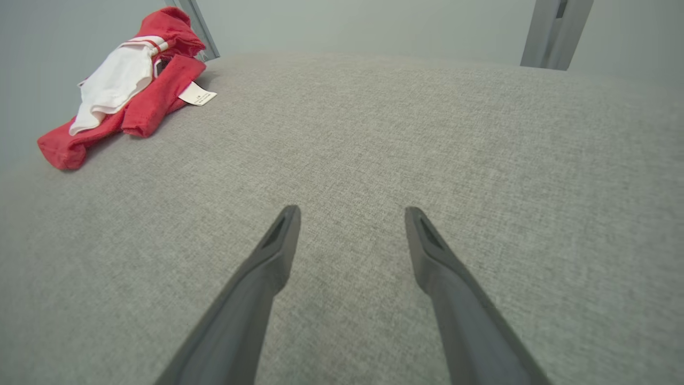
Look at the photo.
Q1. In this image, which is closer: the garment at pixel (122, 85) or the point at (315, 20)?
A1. the garment at pixel (122, 85)

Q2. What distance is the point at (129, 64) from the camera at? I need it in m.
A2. Somewhere near 0.284 m.

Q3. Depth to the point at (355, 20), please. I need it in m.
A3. I'd estimate 0.601 m.

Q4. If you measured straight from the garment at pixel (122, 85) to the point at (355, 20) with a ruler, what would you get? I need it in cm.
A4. They're about 50.3 cm apart.

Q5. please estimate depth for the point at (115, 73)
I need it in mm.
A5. Depth: 286 mm.

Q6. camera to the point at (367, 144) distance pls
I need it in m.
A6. 0.173 m.

